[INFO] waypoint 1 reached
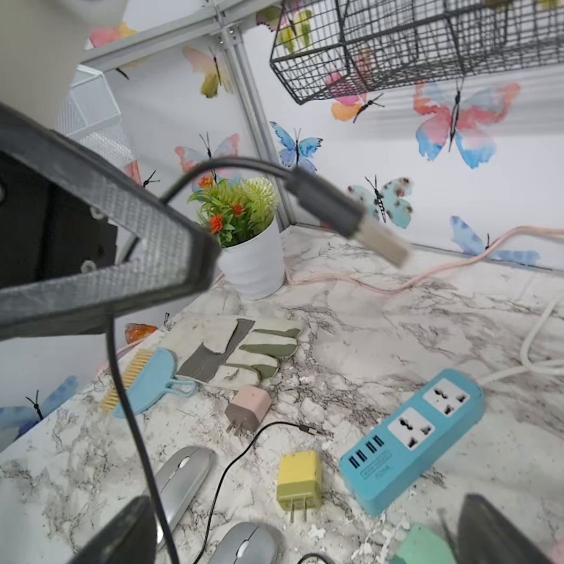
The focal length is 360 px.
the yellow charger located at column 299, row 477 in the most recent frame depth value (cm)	35
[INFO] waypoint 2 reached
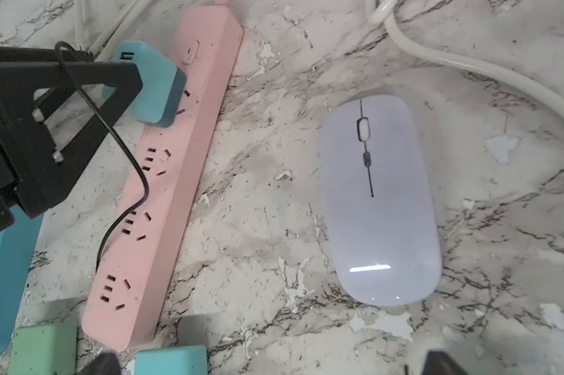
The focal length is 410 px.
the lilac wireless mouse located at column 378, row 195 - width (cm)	6
